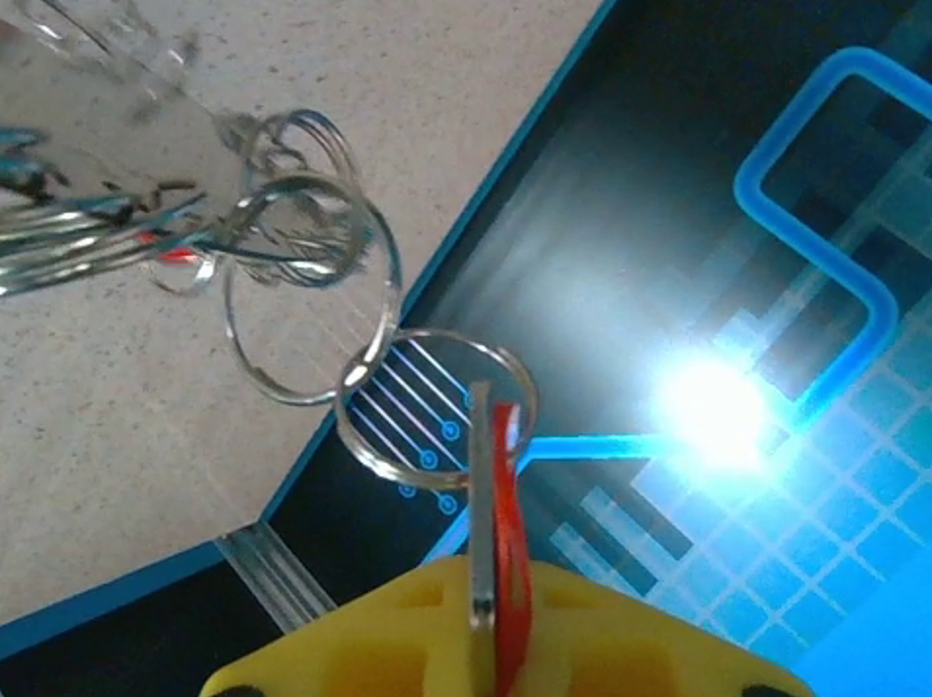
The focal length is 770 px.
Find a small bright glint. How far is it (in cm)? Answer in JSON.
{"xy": [712, 405], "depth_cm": 56.9}
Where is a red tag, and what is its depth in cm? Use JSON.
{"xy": [512, 633], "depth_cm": 6.8}
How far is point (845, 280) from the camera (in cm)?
52.3
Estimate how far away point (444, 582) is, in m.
0.082
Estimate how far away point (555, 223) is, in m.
0.616
